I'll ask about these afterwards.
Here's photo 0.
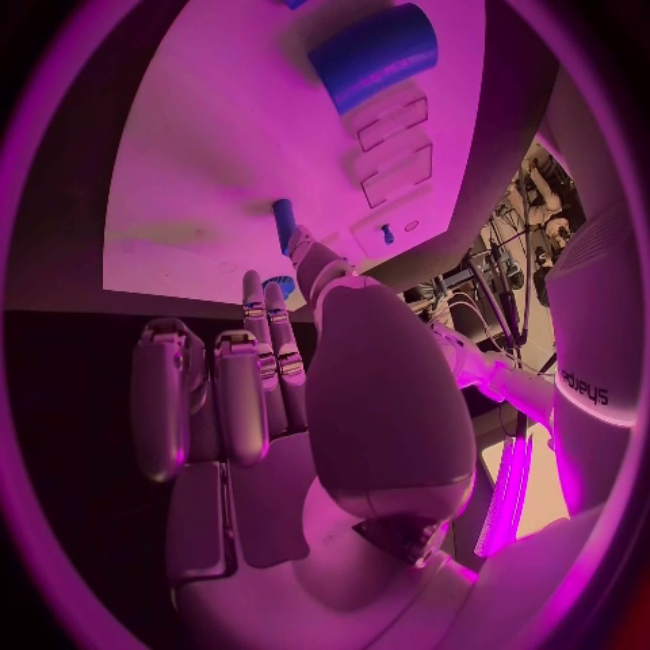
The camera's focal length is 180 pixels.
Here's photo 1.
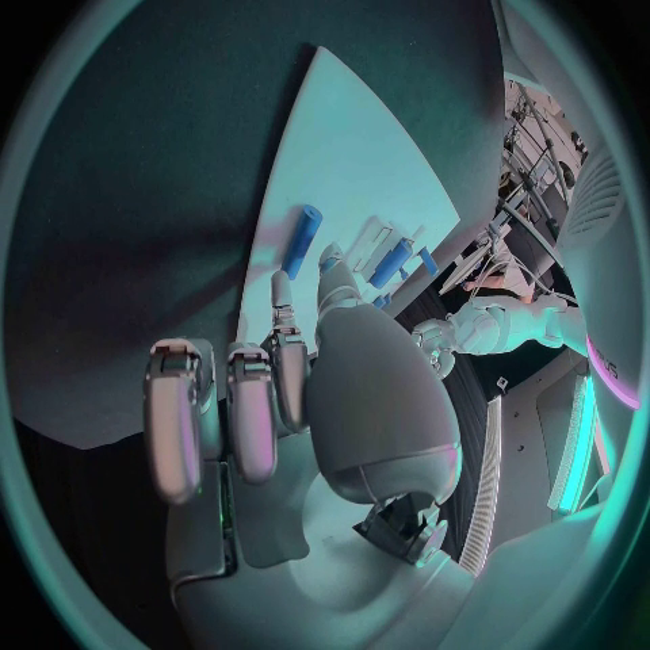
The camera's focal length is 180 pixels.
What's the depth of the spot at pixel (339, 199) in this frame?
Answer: 12.5 cm.
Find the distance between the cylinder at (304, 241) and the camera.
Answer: 12.0 cm.
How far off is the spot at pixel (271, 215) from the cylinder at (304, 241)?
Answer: 2.6 cm.
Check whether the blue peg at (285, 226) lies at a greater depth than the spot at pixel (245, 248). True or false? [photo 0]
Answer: False.
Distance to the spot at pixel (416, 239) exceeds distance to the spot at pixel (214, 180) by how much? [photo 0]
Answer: 18.5 cm.
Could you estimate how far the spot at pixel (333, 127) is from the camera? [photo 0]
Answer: 9.9 cm.
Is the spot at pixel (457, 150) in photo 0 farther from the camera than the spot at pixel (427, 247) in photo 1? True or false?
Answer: False.
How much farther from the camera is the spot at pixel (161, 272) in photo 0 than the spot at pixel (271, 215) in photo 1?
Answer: 5.3 cm.
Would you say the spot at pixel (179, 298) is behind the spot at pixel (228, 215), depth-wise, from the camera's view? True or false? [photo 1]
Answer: True.
